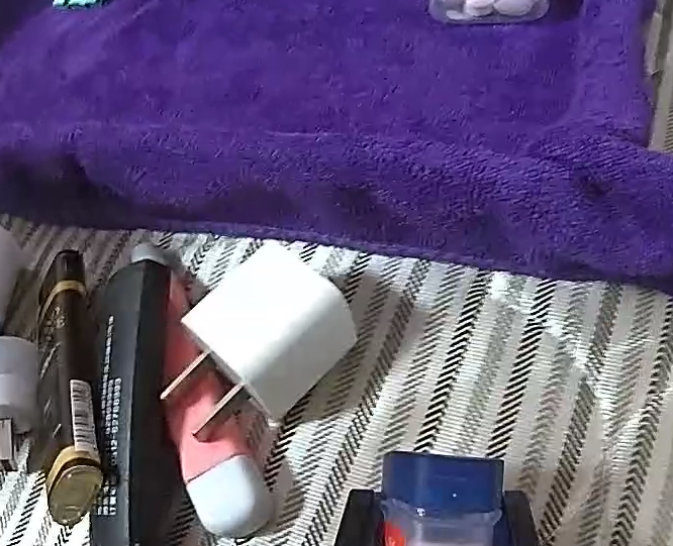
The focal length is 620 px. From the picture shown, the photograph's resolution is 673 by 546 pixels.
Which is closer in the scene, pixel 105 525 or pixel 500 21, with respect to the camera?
pixel 105 525

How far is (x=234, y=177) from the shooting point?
5.78 inches

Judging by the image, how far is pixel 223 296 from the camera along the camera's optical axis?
0.445ft

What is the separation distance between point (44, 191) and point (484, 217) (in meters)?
0.140

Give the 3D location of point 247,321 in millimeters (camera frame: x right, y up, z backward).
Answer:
(-19, -10, -130)

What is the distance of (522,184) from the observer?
0.385 feet

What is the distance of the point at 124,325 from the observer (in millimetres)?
141

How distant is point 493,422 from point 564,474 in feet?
0.064

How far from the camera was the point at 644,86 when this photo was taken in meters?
0.131

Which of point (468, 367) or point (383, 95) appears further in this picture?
point (383, 95)

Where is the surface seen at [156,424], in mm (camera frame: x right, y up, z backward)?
(-41, -33, -133)

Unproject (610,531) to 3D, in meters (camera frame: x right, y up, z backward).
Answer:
(0.055, -0.053, -0.110)

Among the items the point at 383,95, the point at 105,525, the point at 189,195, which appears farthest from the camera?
the point at 383,95

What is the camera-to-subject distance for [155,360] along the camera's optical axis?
5.45 inches

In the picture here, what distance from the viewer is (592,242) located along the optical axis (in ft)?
0.389

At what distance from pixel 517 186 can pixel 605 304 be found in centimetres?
4.2

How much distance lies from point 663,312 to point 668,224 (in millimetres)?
32

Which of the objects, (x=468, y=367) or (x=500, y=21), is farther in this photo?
(x=500, y=21)

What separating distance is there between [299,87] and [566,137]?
0.107 meters

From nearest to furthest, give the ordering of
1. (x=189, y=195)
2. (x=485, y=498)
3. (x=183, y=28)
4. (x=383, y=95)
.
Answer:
(x=485, y=498), (x=189, y=195), (x=383, y=95), (x=183, y=28)

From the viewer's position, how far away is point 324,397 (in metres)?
0.143

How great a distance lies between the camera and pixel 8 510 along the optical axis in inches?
5.77

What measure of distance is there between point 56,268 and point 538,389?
0.134 metres
